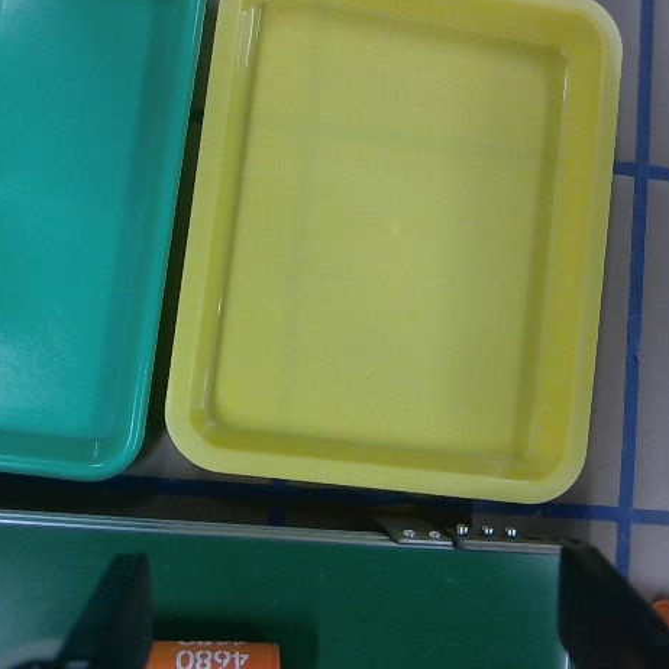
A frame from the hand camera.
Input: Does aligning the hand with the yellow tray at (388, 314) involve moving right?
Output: Yep.
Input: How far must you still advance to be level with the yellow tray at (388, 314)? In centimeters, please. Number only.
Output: 28.7
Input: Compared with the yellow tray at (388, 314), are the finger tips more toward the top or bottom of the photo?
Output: Bottom.
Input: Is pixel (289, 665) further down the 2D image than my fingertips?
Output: Yep.
